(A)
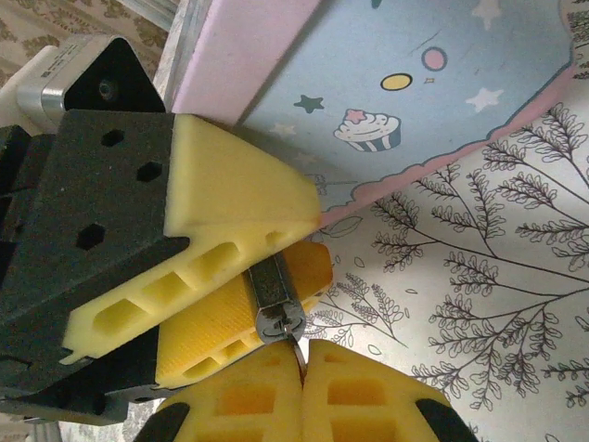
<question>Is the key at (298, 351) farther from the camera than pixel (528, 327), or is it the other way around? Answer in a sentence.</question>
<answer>Of the key at (298, 351) and pixel (528, 327), the more distant from the viewpoint is pixel (528, 327).</answer>
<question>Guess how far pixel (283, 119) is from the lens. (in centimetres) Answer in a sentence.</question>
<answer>The depth of pixel (283, 119) is 8.8 centimetres.</answer>
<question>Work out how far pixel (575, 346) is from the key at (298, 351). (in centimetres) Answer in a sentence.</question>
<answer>The key at (298, 351) lies at a distance from pixel (575, 346) of about 7.4 centimetres.</answer>
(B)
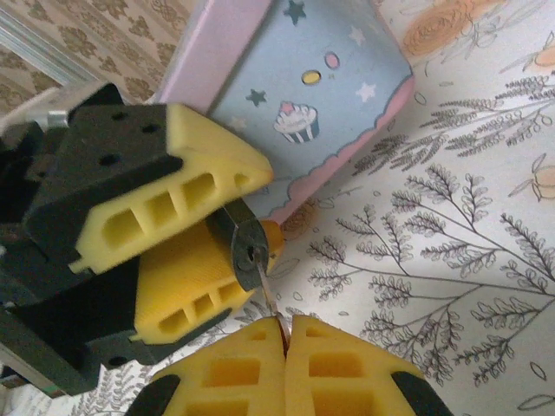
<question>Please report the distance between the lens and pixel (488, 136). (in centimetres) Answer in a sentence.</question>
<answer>Measured from the camera, pixel (488, 136) is 14.2 centimetres away.</answer>
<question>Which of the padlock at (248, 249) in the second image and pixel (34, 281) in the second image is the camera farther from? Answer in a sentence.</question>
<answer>In terms of distance to the camera, between the padlock at (248, 249) in the second image and pixel (34, 281) in the second image the larger belongs to the padlock at (248, 249) in the second image.</answer>
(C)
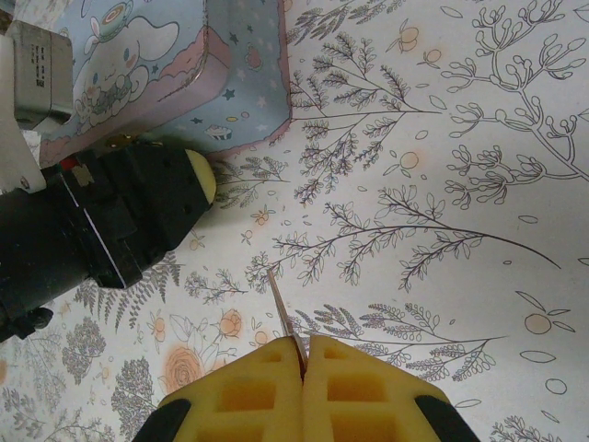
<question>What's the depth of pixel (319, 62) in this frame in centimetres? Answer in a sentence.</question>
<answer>The camera depth at pixel (319, 62) is 22.1 centimetres.</answer>
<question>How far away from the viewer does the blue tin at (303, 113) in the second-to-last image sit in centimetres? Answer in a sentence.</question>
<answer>Looking through the camera, the blue tin at (303, 113) in the second-to-last image is about 12.5 centimetres away.</answer>
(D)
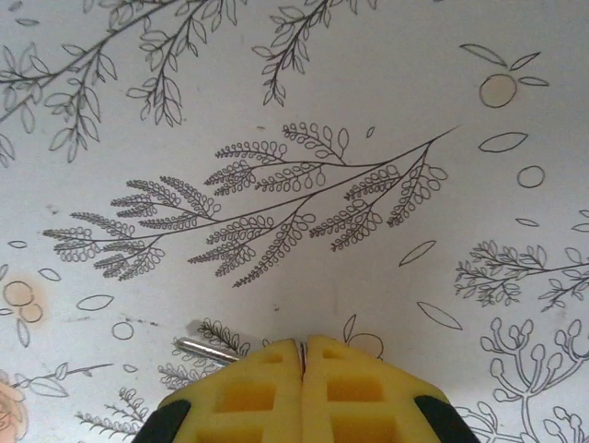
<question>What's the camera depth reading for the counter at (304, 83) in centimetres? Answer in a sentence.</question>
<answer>The estimated depth of the counter at (304, 83) from the camera is 8.8 centimetres.</answer>
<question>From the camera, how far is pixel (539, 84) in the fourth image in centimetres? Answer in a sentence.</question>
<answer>From where the picture was taken, pixel (539, 84) in the fourth image is about 8.5 centimetres away.</answer>
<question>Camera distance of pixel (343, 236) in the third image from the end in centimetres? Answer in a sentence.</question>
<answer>Pixel (343, 236) in the third image from the end appears at a camera distance of 16.9 centimetres.</answer>
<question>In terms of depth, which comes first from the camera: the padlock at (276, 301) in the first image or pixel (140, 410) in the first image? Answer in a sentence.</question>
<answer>Looking at the padlock at (276, 301) in the first image and pixel (140, 410) in the first image, the camera sits closer to the padlock at (276, 301) in the first image.</answer>
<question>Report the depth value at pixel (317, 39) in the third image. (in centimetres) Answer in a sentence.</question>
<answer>Relative to the camera, pixel (317, 39) in the third image sits at a depth of 22.5 centimetres.</answer>
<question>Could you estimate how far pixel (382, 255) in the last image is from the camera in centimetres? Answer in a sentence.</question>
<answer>The camera depth at pixel (382, 255) in the last image is 9.4 centimetres.</answer>
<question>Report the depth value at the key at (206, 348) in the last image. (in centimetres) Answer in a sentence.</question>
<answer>The key at (206, 348) in the last image sits 10.2 centimetres from the camera.</answer>
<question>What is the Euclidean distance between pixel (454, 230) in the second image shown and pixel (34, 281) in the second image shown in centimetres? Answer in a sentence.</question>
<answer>Taking depth into account, pixel (454, 230) in the second image shown and pixel (34, 281) in the second image shown are 13.8 centimetres apart.</answer>
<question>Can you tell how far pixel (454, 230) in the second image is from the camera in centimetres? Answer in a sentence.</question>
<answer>Pixel (454, 230) in the second image has a depth from the camera of 13.2 centimetres.</answer>
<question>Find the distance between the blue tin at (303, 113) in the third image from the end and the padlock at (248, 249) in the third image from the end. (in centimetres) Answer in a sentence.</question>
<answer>The estimated distance from the padlock at (248, 249) in the third image from the end to the blue tin at (303, 113) in the third image from the end is 5.4 centimetres.</answer>
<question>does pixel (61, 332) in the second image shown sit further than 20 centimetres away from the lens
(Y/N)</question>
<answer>N.</answer>
